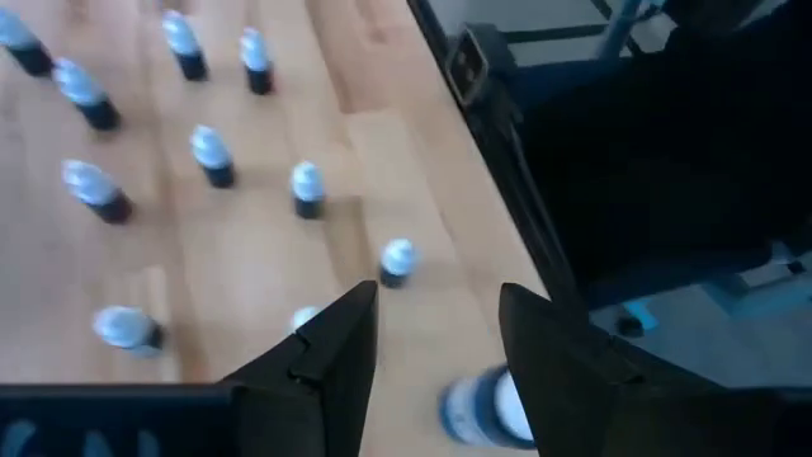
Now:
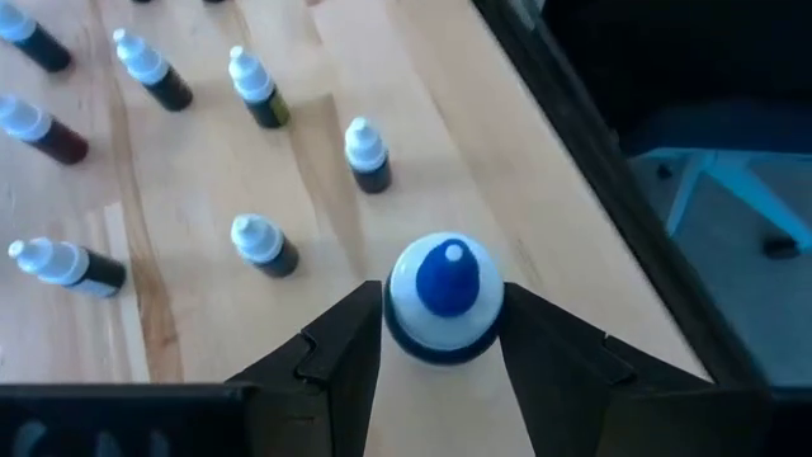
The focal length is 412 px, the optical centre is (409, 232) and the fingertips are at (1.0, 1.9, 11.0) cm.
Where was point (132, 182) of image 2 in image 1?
[176, 249]
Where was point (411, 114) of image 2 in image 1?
[424, 224]
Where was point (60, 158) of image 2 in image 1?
[105, 216]
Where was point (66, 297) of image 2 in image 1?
[109, 352]
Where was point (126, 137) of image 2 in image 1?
[170, 204]
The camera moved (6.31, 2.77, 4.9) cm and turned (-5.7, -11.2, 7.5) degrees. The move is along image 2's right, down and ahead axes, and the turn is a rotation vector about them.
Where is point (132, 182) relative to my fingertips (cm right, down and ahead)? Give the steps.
Same point in image 1: (176, 249)
Lens distortion: small
Without the rotation = (176, 249) rotated by (5.7, 11.2, -7.5) degrees = (274, 231)
Parallax in x = 274 - 132 = 142 px
Pixels from centre = 274 - 409 = -135 px
Depth = (focal length · move right - pixels from centre · move ahead) / parallax = (412 · 6.31 - (-135) · 4.9) / 142 = (2599.72 - (-661.5)) / 142 = 3261.22 / 142 = 23.0 cm
Right of the camera = (x - centre x) · depth / focal length = (132 - 409) · 23.0 / 412 = -15.5 cm
Down from the camera = (y - centre y) · depth / focal length = (182 - 232) · 23.0 / 412 = -2.8 cm
Offset = (right, down, depth) - fingertips = (-15.5, -2.8, 23.0) - (1.0, 1.9, 11.0) = (-16.5, -4.7, 12.0) cm
If I closed now, would that point be between the fingertips? no
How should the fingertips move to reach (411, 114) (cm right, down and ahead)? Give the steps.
Same point in image 1: (424, 224)
Lens distortion: small
Without the rotation = (424, 224) rotated by (5.7, 11.2, -7.5) degrees = (503, 175)
Parallax in x = 503 - 411 = 92 px
Pixels from centre = 503 - 409 = 94 px
Depth = (focal length · move right - pixels from centre · move ahead) / parallax = (412 · 6.31 - 94 · 4.9) / 92 = (2599.72 - 460.6) / 92 = 2139.12 / 92 = 23.3 cm
Right of the camera = (x - centre x) · depth / focal length = (411 - 409) · 23.3 / 412 = 0.1 cm
Down from the camera = (y - centre y) · depth / focal length = (114 - 232) · 23.3 / 412 = -6.7 cm
Offset = (right, down, depth) - fingertips = (0.1, -6.7, 23.3) - (1.0, 1.9, 11.0) = (-0.9, -8.6, 12.3) cm
If I closed now, would that point be between the fingertips? no
